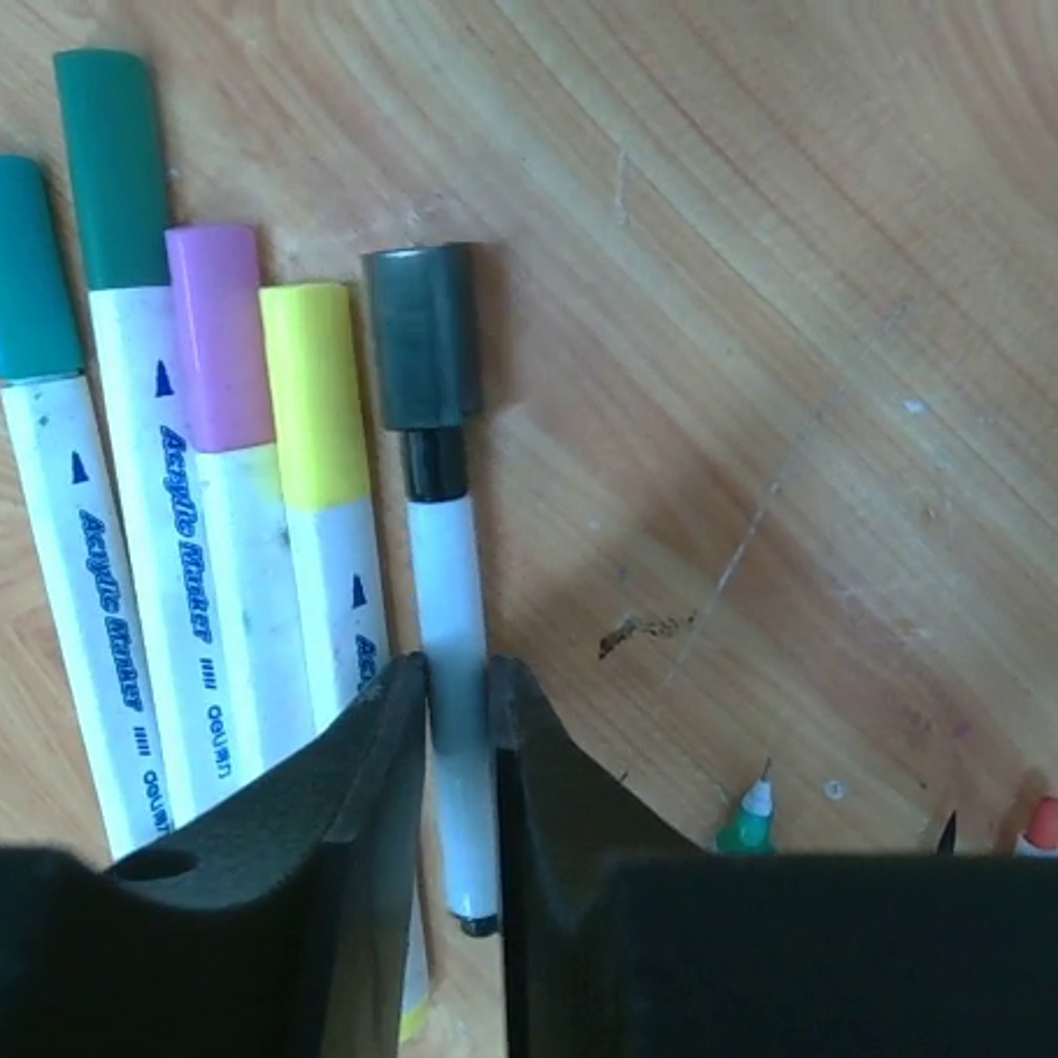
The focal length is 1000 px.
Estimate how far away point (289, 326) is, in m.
0.133
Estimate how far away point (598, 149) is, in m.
0.128
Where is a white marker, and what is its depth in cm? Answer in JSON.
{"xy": [3, 215], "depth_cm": 13.9}
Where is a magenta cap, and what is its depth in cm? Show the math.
Position in the image: (215, 254)
Edges: (209, 226), (231, 448)
Size in the image = √((231 − 209)² + (448 − 226)²) = 223 px
Physical size ≈ 3.0 cm
Distance = focal length × physical size / size in the image = 1000 × 3.0 / 223 = 13.5 cm
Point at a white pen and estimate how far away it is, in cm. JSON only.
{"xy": [415, 277], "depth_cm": 12.5}
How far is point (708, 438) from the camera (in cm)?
13.6
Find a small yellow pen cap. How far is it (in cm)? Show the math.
Position in the image: (305, 312)
Edges: (302, 285), (327, 504)
Size in the image = √((327 − 302)² + (504 − 285)²) = 220 px
Physical size ≈ 3.0 cm
Distance = focal length × physical size / size in the image = 1000 × 3.0 / 220 = 13.6 cm
